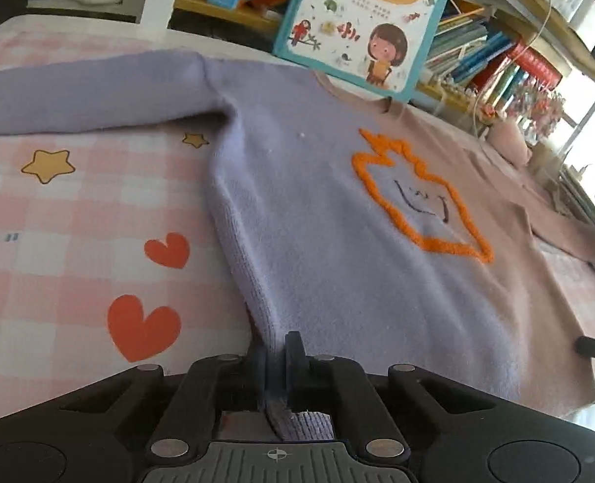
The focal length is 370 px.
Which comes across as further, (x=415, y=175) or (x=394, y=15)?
(x=394, y=15)

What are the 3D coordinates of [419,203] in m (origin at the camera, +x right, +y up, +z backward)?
(0.112, 0.035, -0.322)

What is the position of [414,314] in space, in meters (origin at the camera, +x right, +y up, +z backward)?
(0.068, -0.042, -0.202)

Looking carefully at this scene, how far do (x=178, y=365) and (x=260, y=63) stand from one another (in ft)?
1.163

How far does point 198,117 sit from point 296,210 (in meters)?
0.122

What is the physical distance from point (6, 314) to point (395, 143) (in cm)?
39.3

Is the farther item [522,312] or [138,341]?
[522,312]

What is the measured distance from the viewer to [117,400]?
7.0 cm

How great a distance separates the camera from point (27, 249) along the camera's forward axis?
0.147m

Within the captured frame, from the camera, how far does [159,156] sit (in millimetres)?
232

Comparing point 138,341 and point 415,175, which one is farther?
point 415,175

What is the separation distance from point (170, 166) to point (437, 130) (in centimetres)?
40.4

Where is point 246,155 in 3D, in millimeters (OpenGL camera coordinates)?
(-36, 61, -253)

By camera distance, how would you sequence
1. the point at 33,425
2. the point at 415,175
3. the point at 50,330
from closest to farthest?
the point at 33,425, the point at 50,330, the point at 415,175

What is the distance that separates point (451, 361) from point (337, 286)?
0.259ft

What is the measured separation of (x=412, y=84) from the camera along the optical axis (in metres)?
0.552

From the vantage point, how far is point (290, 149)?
0.948 feet

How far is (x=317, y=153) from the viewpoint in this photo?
30.3 cm

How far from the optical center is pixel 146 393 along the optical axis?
7.6cm

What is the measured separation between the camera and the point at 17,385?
4.20 inches

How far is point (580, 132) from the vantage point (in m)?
0.687

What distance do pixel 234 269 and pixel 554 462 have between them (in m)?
0.163

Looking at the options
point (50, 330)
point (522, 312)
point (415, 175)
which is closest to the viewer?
point (50, 330)
